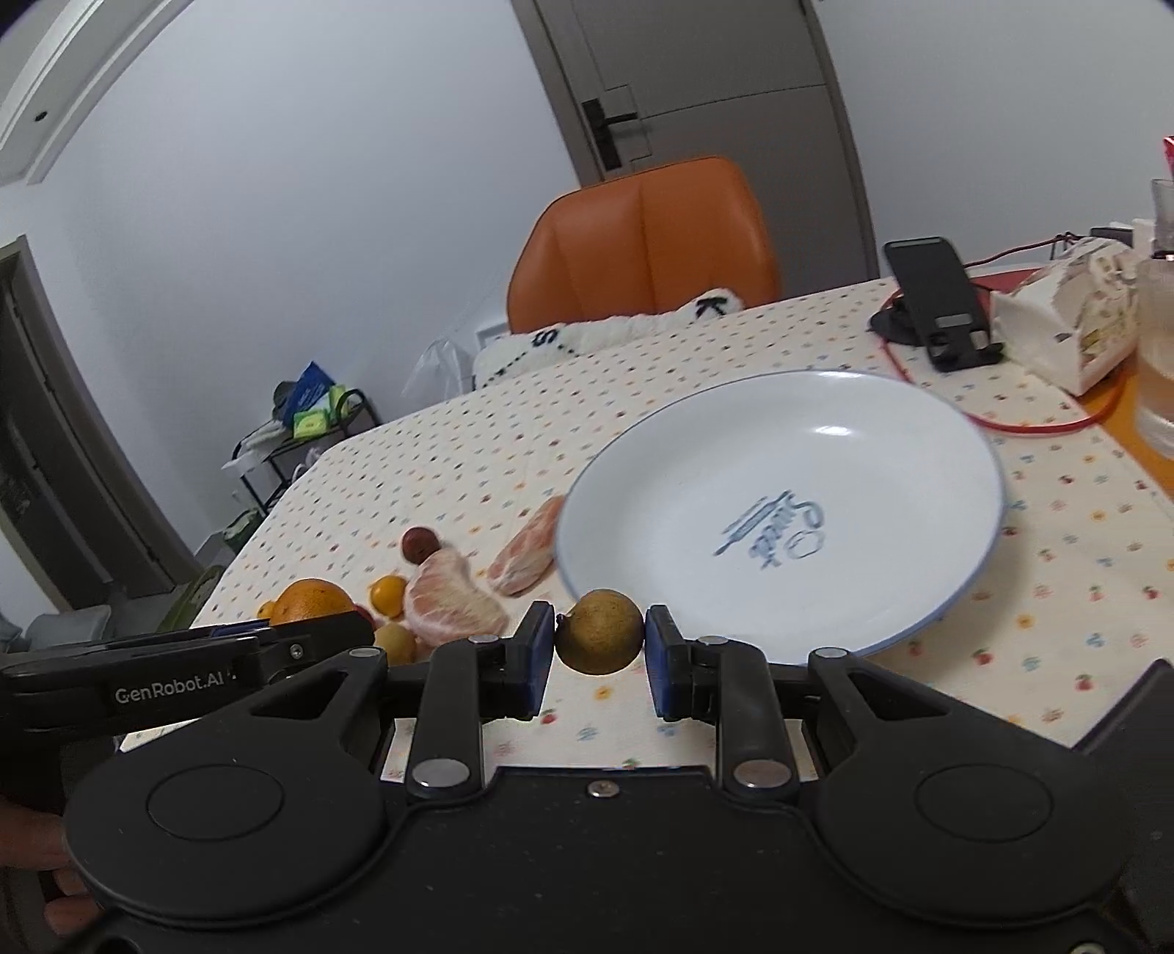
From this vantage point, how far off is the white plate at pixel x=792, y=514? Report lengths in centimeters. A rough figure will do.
27cm.
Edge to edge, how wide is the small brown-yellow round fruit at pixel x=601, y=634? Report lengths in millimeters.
20mm.
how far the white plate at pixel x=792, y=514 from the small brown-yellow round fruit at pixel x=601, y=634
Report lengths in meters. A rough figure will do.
0.16m.
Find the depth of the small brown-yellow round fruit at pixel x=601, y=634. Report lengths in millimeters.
134mm.
